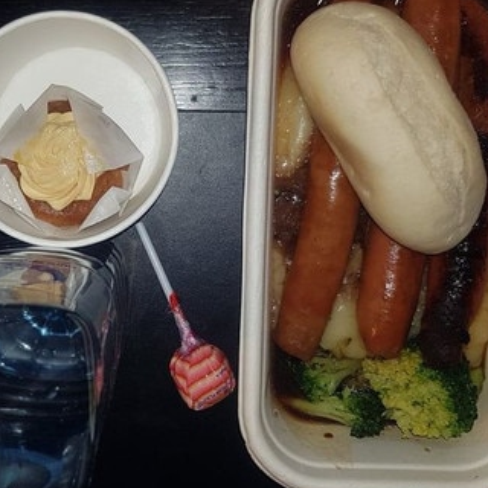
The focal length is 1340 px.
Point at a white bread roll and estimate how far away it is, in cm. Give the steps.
Pixel: (391, 124)
Endpoints: (327, 8), (458, 240)
Size in the image = sqrt((458 - 327)^2 + (240 - 8)^2) = 266 px
True size ≈ 10.5 cm
Depth = focal length * true size / size in the image = 1340 * 10.5 / 266 = 52.9 cm
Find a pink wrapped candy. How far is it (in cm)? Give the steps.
Pixel: (192, 353)
Endpoints: (139, 223), (214, 403)
Size in the image = sqrt((214 - 139)^2 + (403 - 223)^2) = 195 px
True size ≈ 8.5 cm
Depth = focal length * true size / size in the image = 1340 * 8.5 / 195 = 58.4 cm
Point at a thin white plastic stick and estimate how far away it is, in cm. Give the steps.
Pixel: (168, 290)
Endpoints: (138, 221), (192, 348)
Size in the image = sqrt((192 - 138)^2 + (348 - 221)^2) = 138 px
True size ≈ 6.1 cm
Depth = focal length * true size / size in the image = 1340 * 6.1 / 138 = 59.2 cm
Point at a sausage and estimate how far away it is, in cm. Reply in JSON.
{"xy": [382, 250], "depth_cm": 56.3}
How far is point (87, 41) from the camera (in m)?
0.58
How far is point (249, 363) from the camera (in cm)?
54.1
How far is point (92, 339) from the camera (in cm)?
54.4
